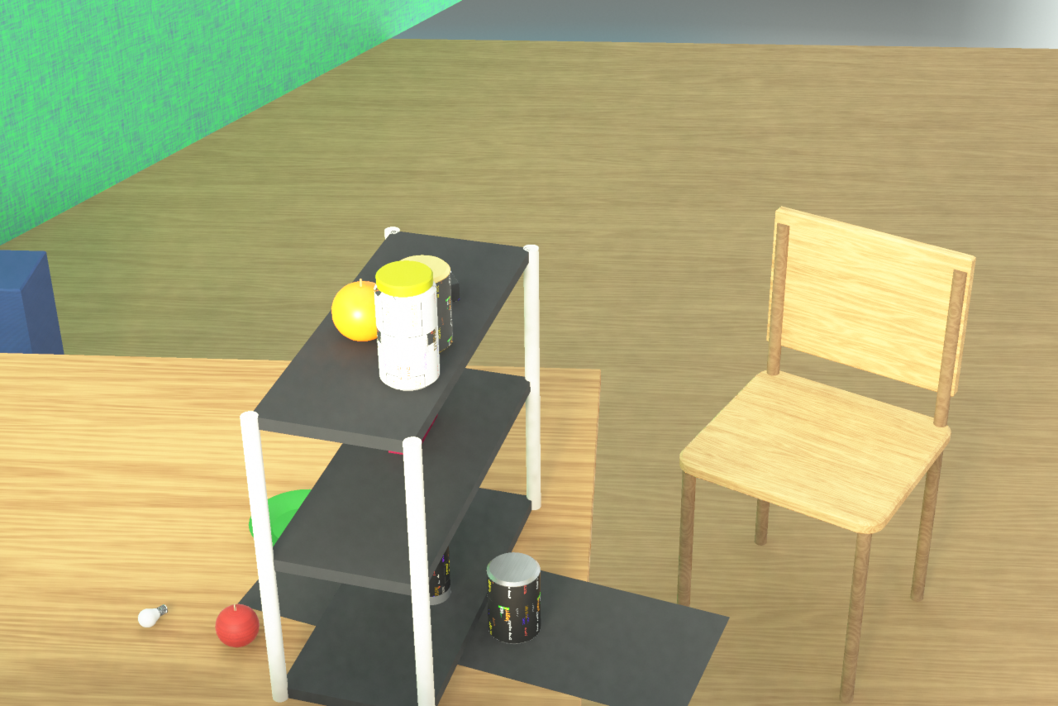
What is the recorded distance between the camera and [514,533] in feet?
8.612

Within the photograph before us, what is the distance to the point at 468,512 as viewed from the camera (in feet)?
8.760

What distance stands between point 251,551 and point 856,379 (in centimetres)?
237.8

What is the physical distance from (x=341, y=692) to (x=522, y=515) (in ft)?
1.500

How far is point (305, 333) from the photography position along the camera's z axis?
484.4 centimetres

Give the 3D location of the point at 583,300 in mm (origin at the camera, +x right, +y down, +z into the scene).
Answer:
(154, -150, 4985)

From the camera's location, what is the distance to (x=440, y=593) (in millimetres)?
2480

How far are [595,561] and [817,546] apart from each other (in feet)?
1.685

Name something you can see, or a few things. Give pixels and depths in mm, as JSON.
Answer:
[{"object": "bulb", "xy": [151, 616], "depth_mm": 2465}]

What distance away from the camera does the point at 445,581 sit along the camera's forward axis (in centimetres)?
247.7

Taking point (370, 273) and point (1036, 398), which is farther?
point (1036, 398)

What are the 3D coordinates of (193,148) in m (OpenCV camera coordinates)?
(-1.132, -0.689, 5.892)

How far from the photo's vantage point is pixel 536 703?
2.336 meters

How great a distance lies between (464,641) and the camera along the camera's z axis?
2426 mm

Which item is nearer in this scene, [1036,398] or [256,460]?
[256,460]

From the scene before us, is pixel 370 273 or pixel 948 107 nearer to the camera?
pixel 370 273

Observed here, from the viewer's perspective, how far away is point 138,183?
18.578 ft

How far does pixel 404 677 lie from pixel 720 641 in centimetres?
150.1
